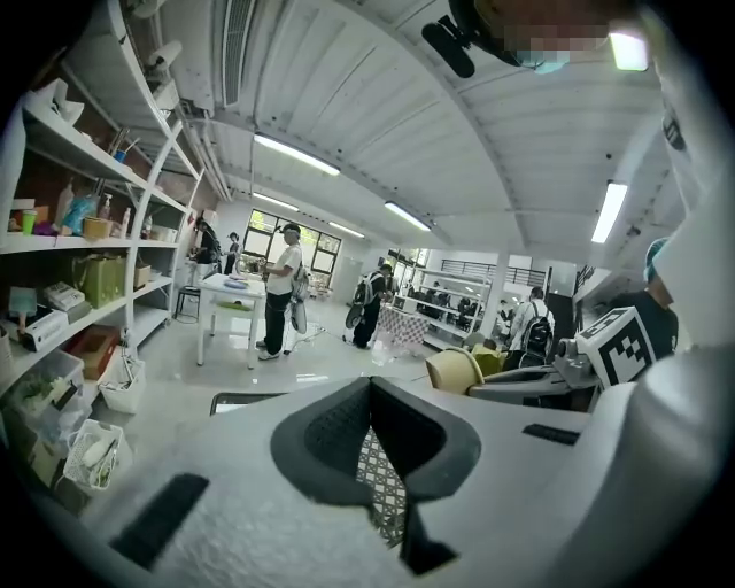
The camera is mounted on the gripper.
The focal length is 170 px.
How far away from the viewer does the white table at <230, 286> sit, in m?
roughly 1.3 m
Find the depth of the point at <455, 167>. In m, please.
roughly 1.8 m
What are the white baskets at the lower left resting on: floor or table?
Floor
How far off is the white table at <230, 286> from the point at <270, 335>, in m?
roughly 0.7 m
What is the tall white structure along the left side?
It is a shelving unit filled with assorted items.
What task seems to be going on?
People wearing backpacks seem to be working at tables around a large room.
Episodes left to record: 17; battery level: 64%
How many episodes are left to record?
17 episodes
